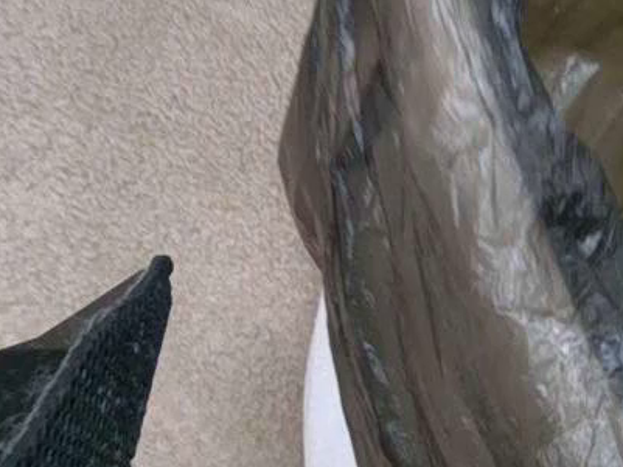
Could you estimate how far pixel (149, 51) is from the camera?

approximately 386 millimeters

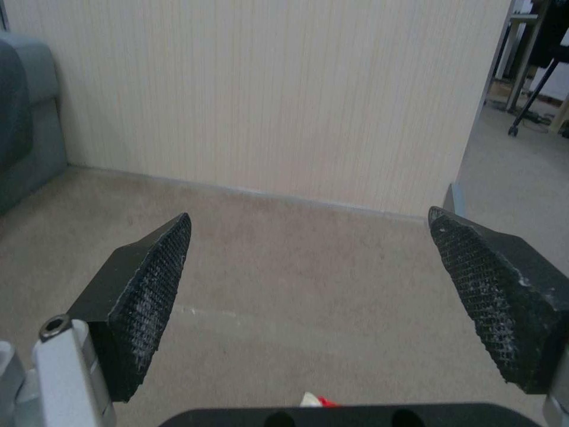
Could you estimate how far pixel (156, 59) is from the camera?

approximately 764 millimeters

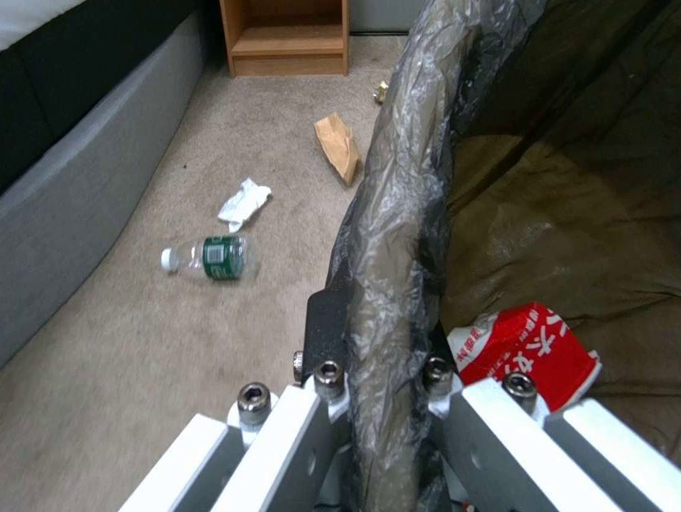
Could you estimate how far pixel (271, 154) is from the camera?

approximately 946 millimeters

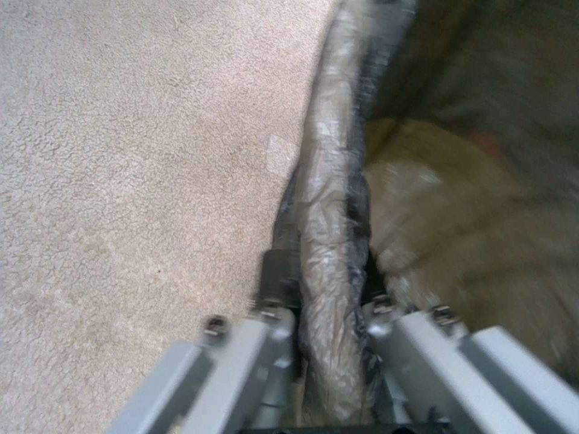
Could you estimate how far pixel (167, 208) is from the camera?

approximately 320 millimeters

